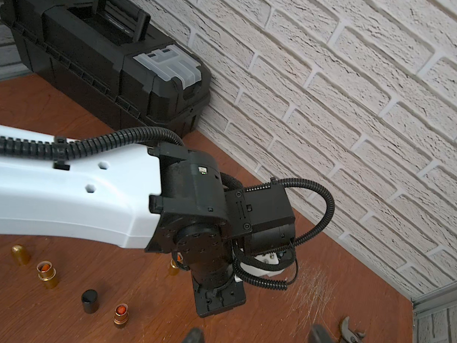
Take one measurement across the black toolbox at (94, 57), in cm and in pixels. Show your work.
Physical size ~ 24.4 cm
Edge pixels: (67, 95), (133, 4)
Size in the image = sqrt((133 - 67)**2 + (95 - 4)**2) = 112 px
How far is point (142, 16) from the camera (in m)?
0.517
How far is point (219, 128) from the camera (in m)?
0.729
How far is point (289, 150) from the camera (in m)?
0.665
